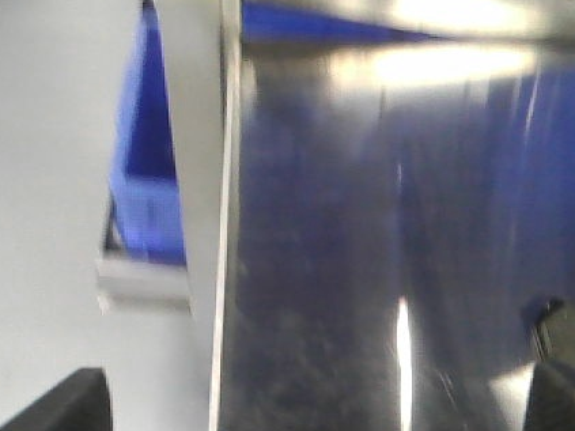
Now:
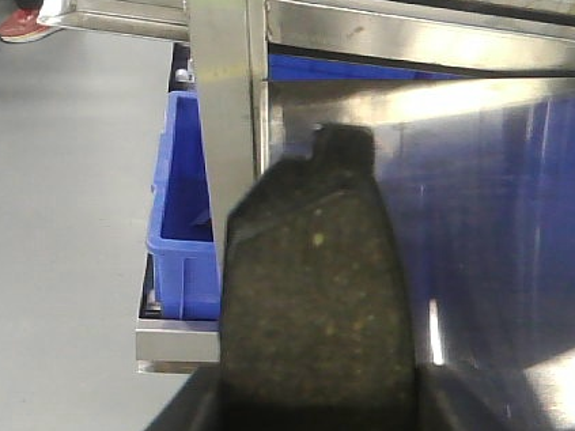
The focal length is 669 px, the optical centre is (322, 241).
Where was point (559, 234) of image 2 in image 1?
[536, 230]
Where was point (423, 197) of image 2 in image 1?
[400, 181]
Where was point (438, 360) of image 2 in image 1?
[400, 369]
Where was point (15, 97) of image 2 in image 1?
out of view
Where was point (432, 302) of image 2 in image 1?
[401, 302]
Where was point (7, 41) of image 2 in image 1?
out of view
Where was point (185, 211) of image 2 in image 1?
[153, 150]
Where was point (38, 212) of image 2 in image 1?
[2, 133]
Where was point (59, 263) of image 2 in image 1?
[23, 188]
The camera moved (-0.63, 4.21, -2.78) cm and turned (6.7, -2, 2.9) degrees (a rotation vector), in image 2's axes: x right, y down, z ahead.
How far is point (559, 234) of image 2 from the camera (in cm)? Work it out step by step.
Same point in image 1: (536, 230)
Lens distortion: small
Corrected for the turn = (536, 230) rotated by (-6.7, 2, -2.9) degrees = (564, 297)
Shift in y = 297 − 234 = 63 px
Pixels from centre = 297 − 241 = 56 px
Depth = (focal length × move down − pixels from centre × move ahead) / shift = (669 × 4.21 − 56 × (-2.78)) / 63 = (2816.49 − (-155.68)) / 63 = 2972.17 / 63 = 47.2 cm
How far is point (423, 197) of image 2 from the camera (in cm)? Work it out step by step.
Same point in image 1: (400, 181)
Lens distortion: small
Corrected for the turn = (400, 181) rotated by (-6.7, 2, -2.9) degrees = (422, 255)
Shift in y = 255 − 197 = 58 px
Pixels from centre = 255 − 241 = 14 px
Depth = (focal length × move down − pixels from centre × move ahead) / shift = (669 × 4.21 − 14 × (-2.78)) / 58 = (2816.49 − (-38.92)) / 58 = 2855.41 / 58 = 49.2 cm
